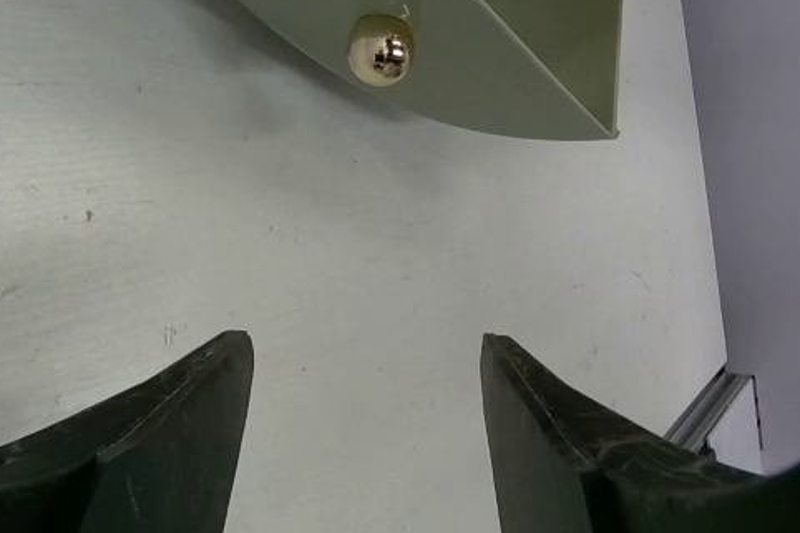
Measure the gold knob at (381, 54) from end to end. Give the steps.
Real size ≈ 2.2 cm
Edge pixels: (381, 15), (381, 87)
Size in pixels = 87 - 15 = 72 px
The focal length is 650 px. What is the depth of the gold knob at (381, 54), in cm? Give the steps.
Distance from the camera = focal length · real size / size in pixels = 650 · 2.2 / 72 = 19.9 cm
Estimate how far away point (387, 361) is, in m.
0.293
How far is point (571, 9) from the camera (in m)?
0.286
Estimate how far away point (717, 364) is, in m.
0.689
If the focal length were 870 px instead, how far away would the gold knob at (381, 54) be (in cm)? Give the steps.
Distance from the camera = focal length · real size / size in pixels = 870 · 2.2 / 72 = 26.6 cm
